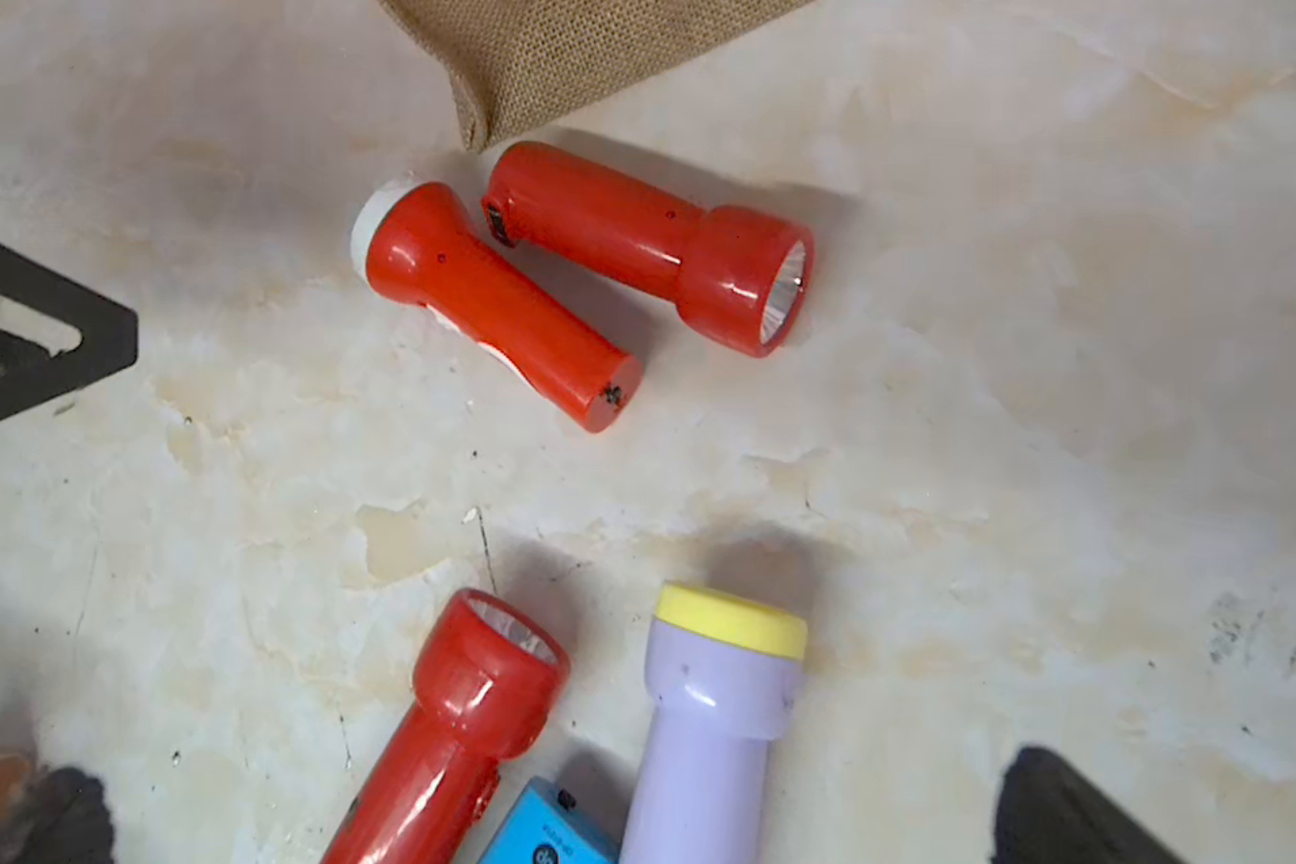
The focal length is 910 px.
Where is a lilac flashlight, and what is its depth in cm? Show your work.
Location: (724, 646)
Edge pixels: (625, 833), (755, 856)
Size in pixels = √((755 - 625)² + (856 - 833)²) = 132 px
Real size ≈ 3.7 cm
Depth = focal length · real size / size in pixels = 910 · 3.7 / 132 = 25.5 cm
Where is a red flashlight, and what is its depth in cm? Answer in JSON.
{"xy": [490, 674], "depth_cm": 28.1}
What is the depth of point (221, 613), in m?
0.366
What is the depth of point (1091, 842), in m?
0.081
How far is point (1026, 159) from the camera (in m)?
0.321
